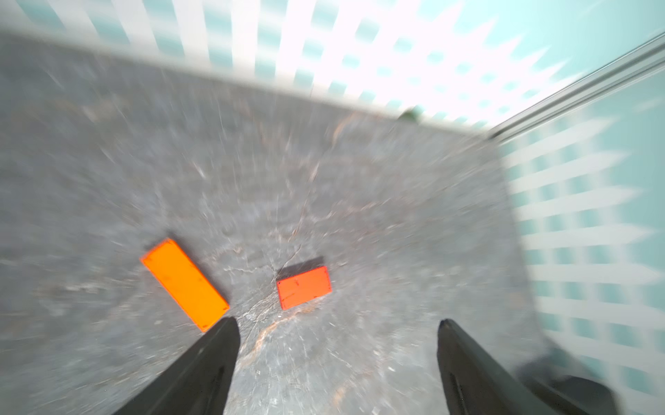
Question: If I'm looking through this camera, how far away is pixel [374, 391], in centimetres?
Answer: Approximately 29.9 centimetres.

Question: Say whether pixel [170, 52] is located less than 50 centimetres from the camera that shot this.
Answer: Yes.

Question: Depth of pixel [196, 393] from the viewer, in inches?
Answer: About 2.9 inches from the camera.

